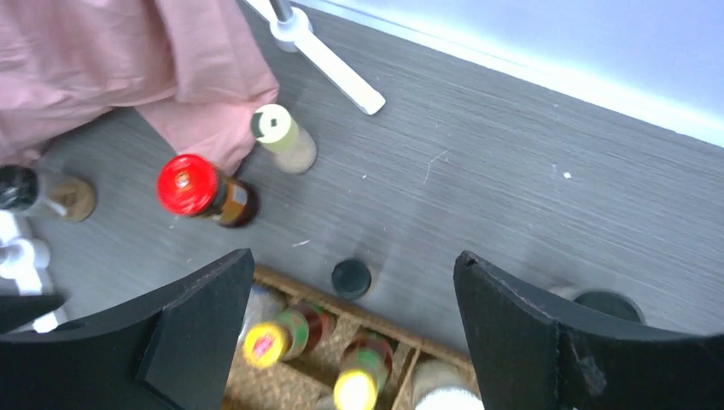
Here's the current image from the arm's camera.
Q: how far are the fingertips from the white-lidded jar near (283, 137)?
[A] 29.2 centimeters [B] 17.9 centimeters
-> A
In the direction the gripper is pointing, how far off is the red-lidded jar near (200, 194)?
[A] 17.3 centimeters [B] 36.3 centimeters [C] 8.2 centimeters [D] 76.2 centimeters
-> A
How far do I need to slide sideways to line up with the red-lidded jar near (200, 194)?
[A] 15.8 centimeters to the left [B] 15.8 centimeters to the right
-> A
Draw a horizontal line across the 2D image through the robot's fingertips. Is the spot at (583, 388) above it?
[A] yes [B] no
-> B
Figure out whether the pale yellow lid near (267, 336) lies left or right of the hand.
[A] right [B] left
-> B
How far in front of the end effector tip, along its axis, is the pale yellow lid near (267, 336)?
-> 2.7 centimeters.
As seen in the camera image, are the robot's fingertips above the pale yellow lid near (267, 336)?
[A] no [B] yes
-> B
